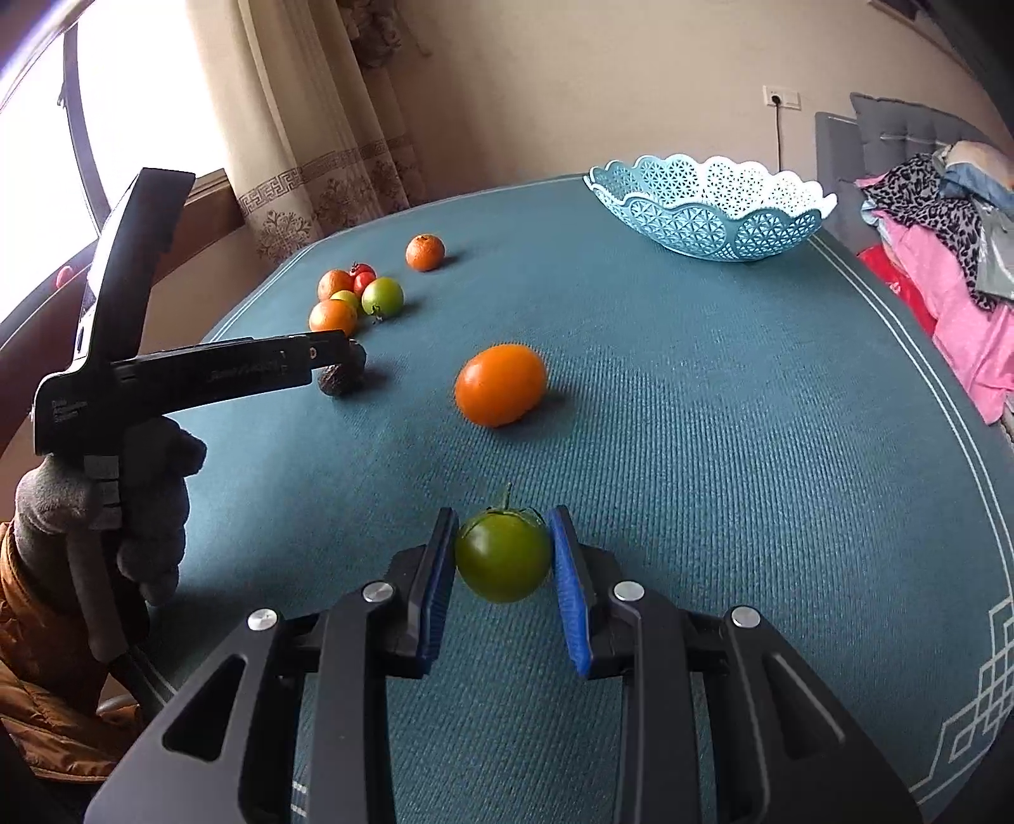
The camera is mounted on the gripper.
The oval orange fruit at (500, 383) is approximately 1.8 inches in width.
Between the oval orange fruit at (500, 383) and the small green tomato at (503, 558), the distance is 3.4 inches.
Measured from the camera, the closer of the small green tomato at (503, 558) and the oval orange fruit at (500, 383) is the small green tomato.
